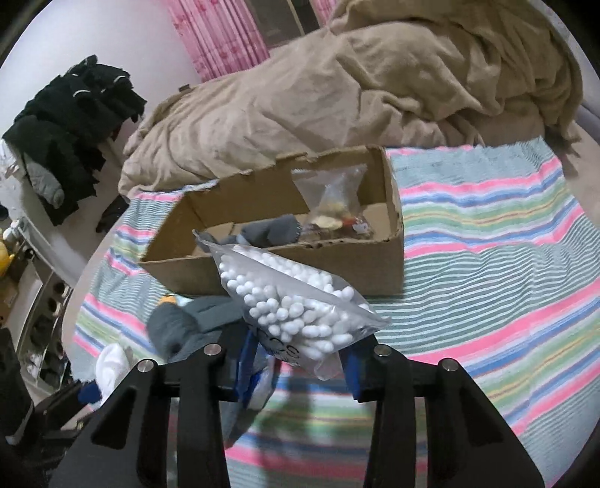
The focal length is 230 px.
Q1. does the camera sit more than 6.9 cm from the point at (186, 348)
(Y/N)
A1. Y

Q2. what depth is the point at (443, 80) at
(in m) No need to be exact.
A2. 0.21 m

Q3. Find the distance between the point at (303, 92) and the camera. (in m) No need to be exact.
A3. 0.29 m

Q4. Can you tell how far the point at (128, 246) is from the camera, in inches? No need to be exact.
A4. 14 in

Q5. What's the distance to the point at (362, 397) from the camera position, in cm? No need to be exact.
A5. 6 cm

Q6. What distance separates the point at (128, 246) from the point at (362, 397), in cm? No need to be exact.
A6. 47 cm

